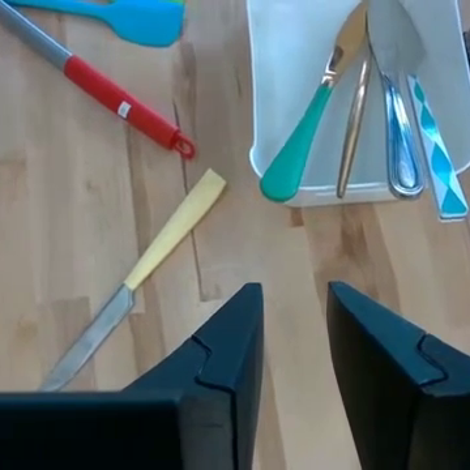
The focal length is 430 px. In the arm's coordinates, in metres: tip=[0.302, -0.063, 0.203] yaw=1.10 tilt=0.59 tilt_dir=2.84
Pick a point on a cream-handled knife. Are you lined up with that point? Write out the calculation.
Cream-handled knife: at (204, 195)
Spot straight below the gripper: (308, 319)
Offset right in the picture ≈ -0.077 m
Offset up in the picture ≈ 0.093 m
Picture right, in the arm's axes = (cos(yaw), sin(yaw)) = (cos(1.10), sin(1.10)) = (0.454, 0.891)
Picture up, in the arm's axes = (-sin(yaw), cos(yaw)) = (-0.891, 0.454)
Move = offset right * picture right + offset up * picture up = -0.077 * (0.454, 0.891) + 0.093 * (-0.891, 0.454) = (-0.118, -0.026) m
Target = tip + move = (0.302, -0.063) + (-0.118, -0.026) = (0.184, -0.089) m
Distance to move = sqrt((-0.118)^2 + (-0.026)^2) = 0.121 m
Lined up (within 0.02 m)? 0.121 >= 0.02, so no
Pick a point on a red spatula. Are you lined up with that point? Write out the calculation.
Red spatula: at (76, 69)
Spot straight below the gripper: (308, 319)
Offset right in the picture ≈ -0.186 m
Offset up in the picture ≈ 0.203 m
Picture right, in the arm's axes = (cos(yaw), sin(yaw)) = (cos(1.10), sin(1.10)) = (0.454, 0.891)
Picture up, in the arm's axes = (-sin(yaw), cos(yaw)) = (-0.891, 0.454)
Move = offset right * picture right + offset up * picture up = -0.186 * (0.454, 0.891) + 0.203 * (-0.891, 0.454) = (-0.265, -0.074) m
Target = tip + move = (0.302, -0.063) + (-0.265, -0.074) = (0.037, -0.137) m
Distance to move = sqrt((-0.265)^2 + (-0.074)^2) = 0.275 m
Lined up (within 0.02 m)? 0.275 >= 0.02, so no
